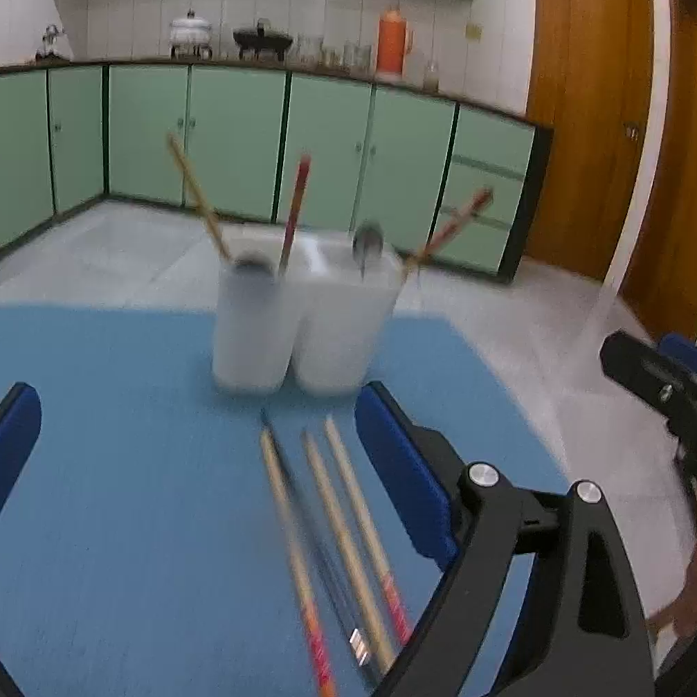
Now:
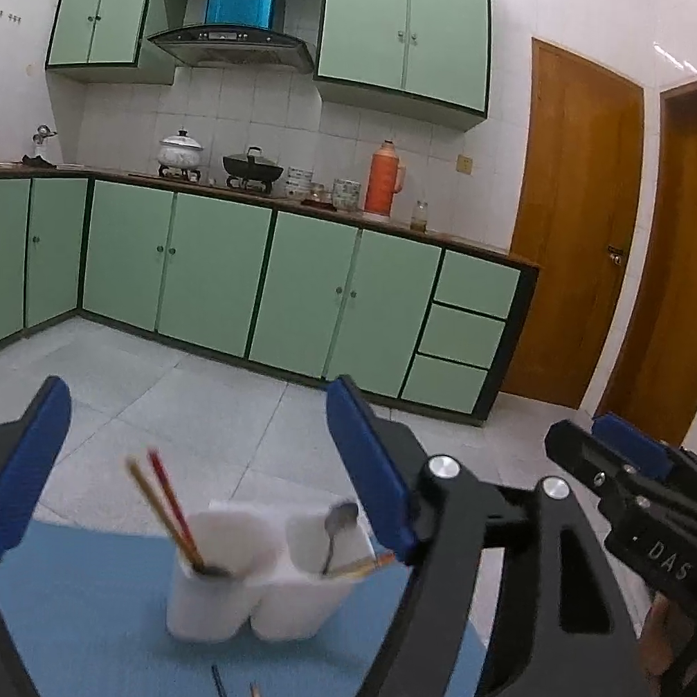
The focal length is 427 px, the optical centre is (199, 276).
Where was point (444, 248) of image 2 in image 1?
[457, 105]
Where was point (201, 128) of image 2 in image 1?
[208, 8]
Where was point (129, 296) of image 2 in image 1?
[154, 173]
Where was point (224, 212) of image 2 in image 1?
[239, 83]
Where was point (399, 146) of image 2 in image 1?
[405, 12]
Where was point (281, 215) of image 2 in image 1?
[295, 80]
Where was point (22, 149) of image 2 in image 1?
[33, 50]
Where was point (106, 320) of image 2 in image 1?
[135, 200]
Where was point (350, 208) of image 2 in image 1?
[363, 70]
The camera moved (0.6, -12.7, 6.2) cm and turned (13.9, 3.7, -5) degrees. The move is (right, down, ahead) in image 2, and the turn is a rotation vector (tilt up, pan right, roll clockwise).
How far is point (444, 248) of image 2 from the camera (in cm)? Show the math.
In image 1: (457, 105)
Lens distortion: too large to triangulate
Depth by eye: about 151.4 cm
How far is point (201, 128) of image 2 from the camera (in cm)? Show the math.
In image 1: (208, 8)
Lens distortion: too large to triangulate
Depth by eye: about 237.0 cm
